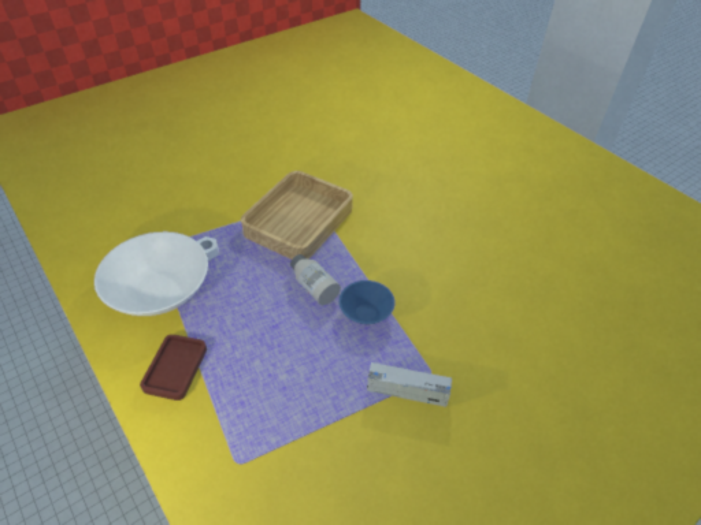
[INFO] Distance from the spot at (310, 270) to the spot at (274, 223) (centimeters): 18.6
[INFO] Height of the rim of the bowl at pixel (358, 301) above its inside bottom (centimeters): 2.9
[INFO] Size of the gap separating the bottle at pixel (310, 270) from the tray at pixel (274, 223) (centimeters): 1.2
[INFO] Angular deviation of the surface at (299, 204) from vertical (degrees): 90
